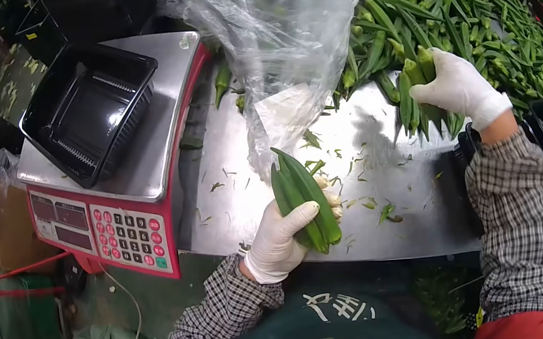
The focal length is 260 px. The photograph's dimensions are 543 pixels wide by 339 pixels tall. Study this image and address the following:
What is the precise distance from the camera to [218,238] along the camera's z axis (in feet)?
1.10

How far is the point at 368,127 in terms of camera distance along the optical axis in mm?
376

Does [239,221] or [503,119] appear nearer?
[503,119]

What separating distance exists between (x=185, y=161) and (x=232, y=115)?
10.0 centimetres

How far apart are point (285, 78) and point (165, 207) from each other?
0.757 ft

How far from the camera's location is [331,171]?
0.36 meters

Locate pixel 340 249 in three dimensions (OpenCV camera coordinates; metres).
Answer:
(0.091, 0.110, 0.331)

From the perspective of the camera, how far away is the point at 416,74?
0.873 ft

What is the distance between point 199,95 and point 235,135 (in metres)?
0.09

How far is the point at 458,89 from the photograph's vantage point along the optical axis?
20.7 cm

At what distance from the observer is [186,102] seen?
306 mm

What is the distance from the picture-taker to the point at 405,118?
36.4cm

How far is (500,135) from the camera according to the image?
180mm

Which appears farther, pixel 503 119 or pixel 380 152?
pixel 380 152

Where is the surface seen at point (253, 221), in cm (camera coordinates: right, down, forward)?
(-2.5, 6.8, 34.0)

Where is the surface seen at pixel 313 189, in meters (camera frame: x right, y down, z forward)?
(0.046, 0.022, 0.278)

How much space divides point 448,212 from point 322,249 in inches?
9.45

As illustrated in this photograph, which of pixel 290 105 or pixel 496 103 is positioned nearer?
pixel 496 103

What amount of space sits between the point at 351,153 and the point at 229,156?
0.18m

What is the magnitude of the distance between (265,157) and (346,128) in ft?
0.46

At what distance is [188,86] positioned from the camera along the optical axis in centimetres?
30.5
